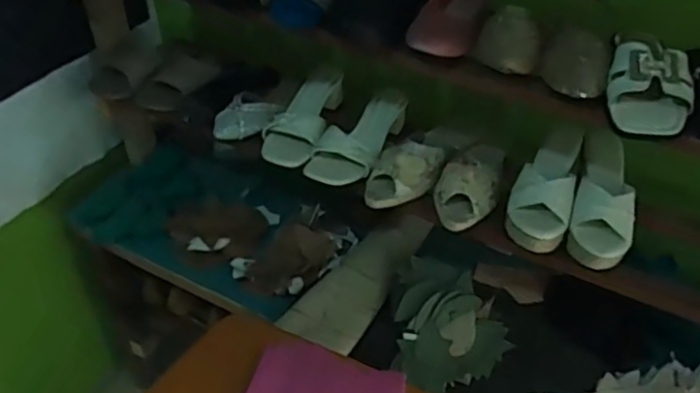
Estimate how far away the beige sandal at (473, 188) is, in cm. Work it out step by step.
Edge pixels: (469, 148), (469, 227)
True span ≈ 11.9 cm
Span in pixels = 227 - 148 = 79 px
Focal length ≈ 650 px
Depth = focal length * true span / span in pixels = 650 * 11.9 / 79 = 97.9 cm
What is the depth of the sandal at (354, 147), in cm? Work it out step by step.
Edge pixels: (394, 89), (323, 183)
True span ≈ 18.9 cm
Span in pixels = sqrt((394 - 323)^2 + (183 - 89)^2) = 118 px
Depth = focal length * true span / span in pixels = 650 * 18.9 / 118 = 104.1 cm
